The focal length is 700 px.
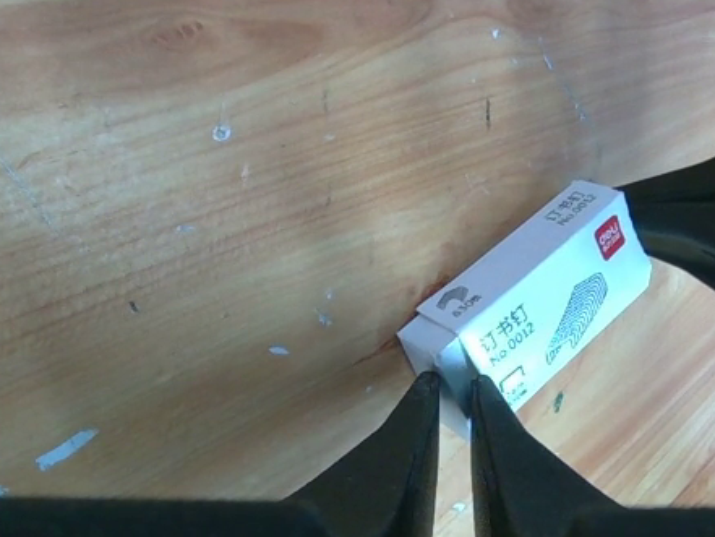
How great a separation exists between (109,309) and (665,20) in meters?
0.17

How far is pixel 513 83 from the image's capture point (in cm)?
15.9

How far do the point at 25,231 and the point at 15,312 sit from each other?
11mm

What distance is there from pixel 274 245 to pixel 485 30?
0.07 metres

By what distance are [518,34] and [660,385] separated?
143 millimetres

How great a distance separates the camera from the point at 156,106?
0.364 feet

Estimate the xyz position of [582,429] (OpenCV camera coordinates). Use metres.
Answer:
(0.070, 0.050, 0.208)

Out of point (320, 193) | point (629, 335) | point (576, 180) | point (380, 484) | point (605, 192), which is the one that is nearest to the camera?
point (380, 484)

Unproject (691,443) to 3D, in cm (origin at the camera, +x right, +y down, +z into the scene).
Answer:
(13.5, 7.1, 26.4)

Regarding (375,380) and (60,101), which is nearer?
(60,101)

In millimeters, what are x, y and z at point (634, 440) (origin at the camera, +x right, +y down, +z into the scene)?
(97, 60, 233)

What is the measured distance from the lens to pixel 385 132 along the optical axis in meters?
0.14

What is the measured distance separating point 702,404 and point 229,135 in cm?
23.1

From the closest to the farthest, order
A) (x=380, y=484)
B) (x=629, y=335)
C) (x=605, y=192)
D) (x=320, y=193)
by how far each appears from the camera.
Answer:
(x=380, y=484) → (x=320, y=193) → (x=605, y=192) → (x=629, y=335)

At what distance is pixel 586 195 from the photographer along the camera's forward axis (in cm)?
16.2

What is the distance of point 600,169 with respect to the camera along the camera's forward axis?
0.19 metres

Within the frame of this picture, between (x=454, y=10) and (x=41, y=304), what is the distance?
95 millimetres

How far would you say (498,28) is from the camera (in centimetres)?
15.3

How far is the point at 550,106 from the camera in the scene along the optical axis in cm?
16.9

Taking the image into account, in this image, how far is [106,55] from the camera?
0.10 m

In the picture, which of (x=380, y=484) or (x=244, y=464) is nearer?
(x=380, y=484)

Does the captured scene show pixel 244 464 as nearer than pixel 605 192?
Yes

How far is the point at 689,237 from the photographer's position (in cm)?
14.3
